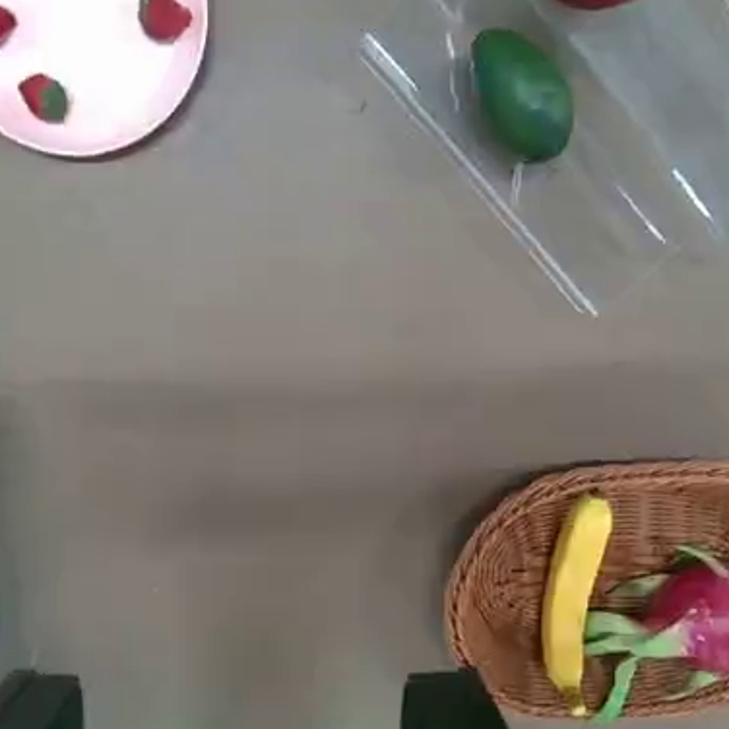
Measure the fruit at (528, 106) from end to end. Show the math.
Physical size ≈ 9.5 cm
Edge pixels: (490, 29), (553, 156)
Size in pixels = √((553 − 490)² + (156 − 29)²) = 142 px
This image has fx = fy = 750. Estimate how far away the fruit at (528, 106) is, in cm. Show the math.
Depth = focal length × physical size ÷ size in pixels = 750 × 9.5 ÷ 142 = 50.2 cm
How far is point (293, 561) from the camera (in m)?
0.687
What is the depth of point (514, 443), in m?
0.665
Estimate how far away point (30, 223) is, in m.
0.589
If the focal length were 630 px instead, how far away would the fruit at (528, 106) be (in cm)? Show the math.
Depth = focal length × physical size ÷ size in pixels = 630 × 9.5 ÷ 142 = 42.1 cm
